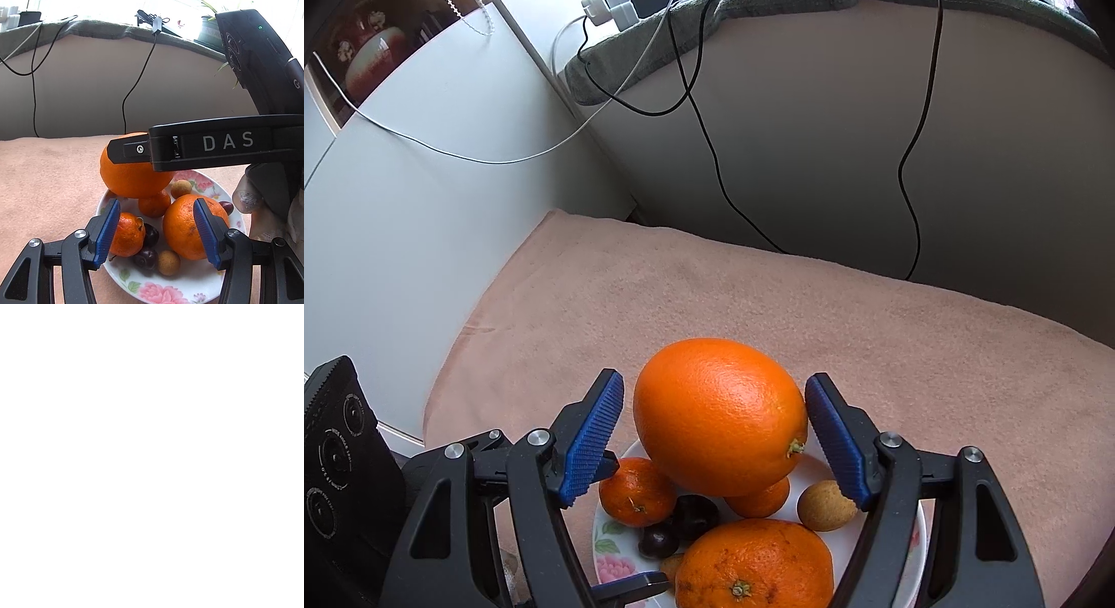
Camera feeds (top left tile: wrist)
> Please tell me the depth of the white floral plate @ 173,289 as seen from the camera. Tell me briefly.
Around 0.116 meters.
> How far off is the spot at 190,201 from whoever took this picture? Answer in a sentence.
It's about 0.157 meters away.
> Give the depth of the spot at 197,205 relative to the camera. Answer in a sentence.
The camera is 0.108 meters from the spot at 197,205.
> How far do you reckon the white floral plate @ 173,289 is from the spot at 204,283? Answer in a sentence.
It's about 0.034 meters.
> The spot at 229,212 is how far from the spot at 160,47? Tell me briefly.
Looks like 0.363 meters.
